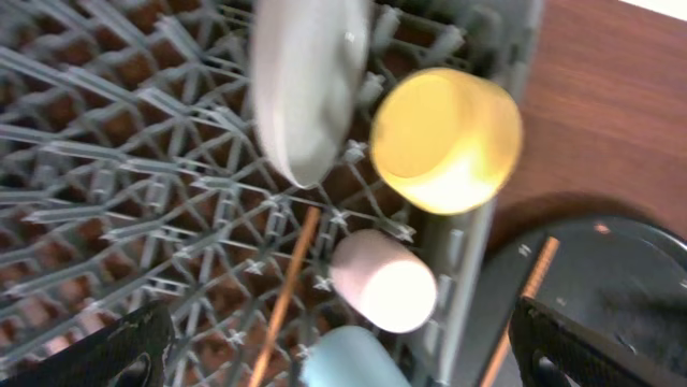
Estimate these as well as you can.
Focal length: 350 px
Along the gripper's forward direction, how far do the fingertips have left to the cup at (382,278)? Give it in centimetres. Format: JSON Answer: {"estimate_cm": 13}
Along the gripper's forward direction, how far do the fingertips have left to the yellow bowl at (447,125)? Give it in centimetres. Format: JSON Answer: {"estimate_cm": 17}
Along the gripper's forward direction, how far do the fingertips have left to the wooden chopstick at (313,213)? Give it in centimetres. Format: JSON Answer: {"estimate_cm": 22}
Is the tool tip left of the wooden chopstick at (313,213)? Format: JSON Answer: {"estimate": false}
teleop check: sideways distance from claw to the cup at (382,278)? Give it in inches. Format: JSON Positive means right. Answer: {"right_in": 1}
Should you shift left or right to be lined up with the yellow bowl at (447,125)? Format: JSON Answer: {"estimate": "right"}
